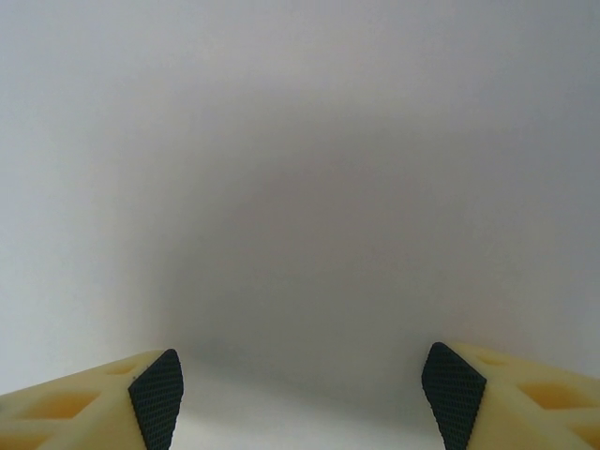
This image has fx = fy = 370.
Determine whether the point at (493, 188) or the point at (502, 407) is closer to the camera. The point at (502, 407)
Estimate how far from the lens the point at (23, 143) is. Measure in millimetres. 99 millimeters
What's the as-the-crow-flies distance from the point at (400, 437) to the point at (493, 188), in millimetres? 67 millimeters
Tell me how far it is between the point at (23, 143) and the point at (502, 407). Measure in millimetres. 128 millimeters
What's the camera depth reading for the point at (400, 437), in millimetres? 94 millimeters
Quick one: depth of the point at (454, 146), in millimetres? 87 millimeters
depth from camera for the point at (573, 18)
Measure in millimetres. 82 millimeters
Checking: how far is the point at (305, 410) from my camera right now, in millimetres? 97 millimeters
